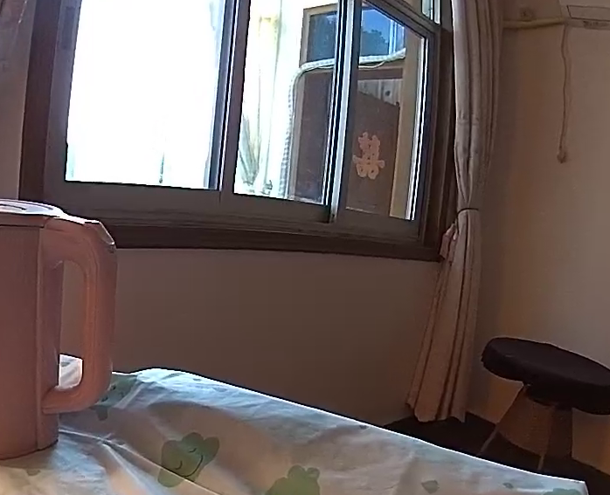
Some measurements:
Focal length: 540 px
Question: Tell me the distance from the camera to the spot at x=301, y=85. Give it in metres. Digits only.
Answer: 1.84

Question: From the camera's point of view, which is nearer: the spot at x=132, y=121 or the spot at x=421, y=143?
Answer: spot at x=132, y=121

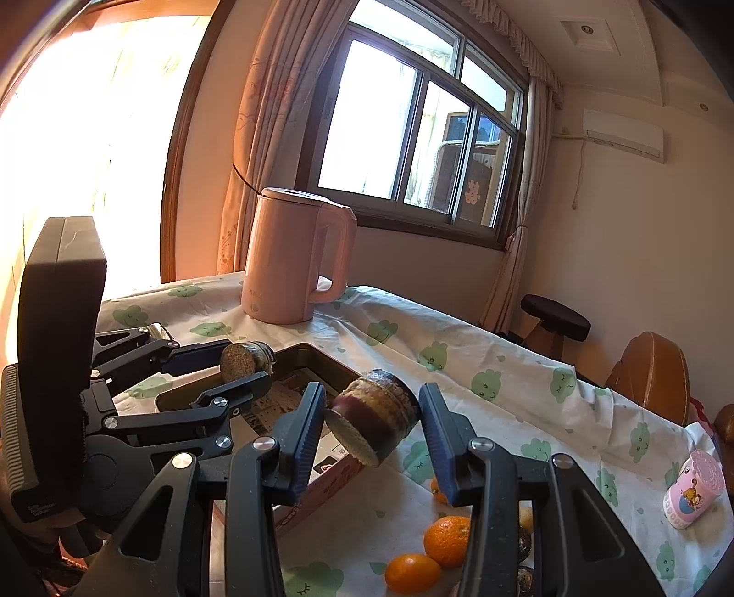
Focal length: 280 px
Question: Tell me the distance from the camera to the spot at x=240, y=172. Give it in metres. Digits only.
Answer: 0.84

Question: From the camera's point of view, which is nearer: the spot at x=175, y=327 or the spot at x=453, y=98?
Answer: spot at x=175, y=327

